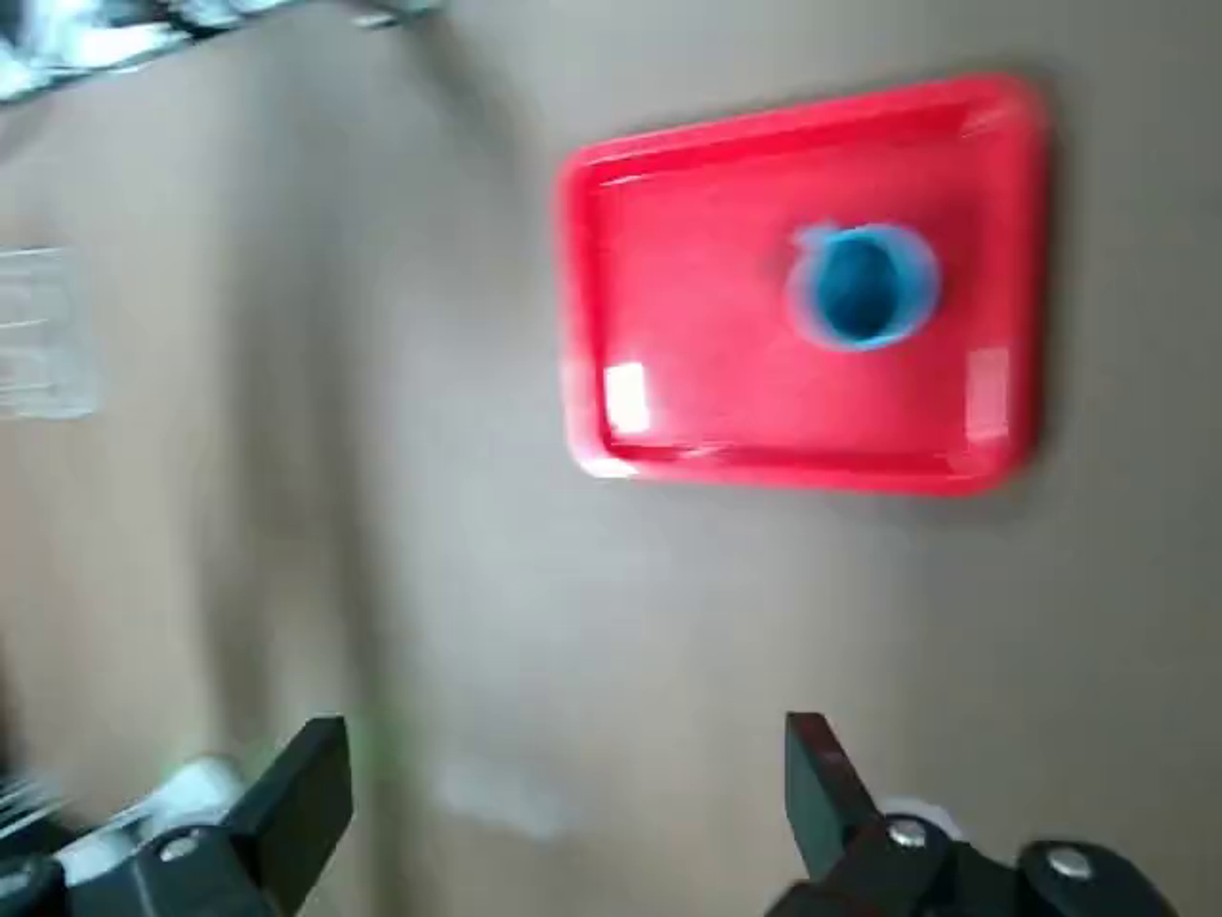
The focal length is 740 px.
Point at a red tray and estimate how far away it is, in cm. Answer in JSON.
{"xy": [697, 381], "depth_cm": 60.0}
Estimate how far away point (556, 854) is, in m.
0.788
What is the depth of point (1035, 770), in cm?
53.8
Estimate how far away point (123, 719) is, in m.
1.190
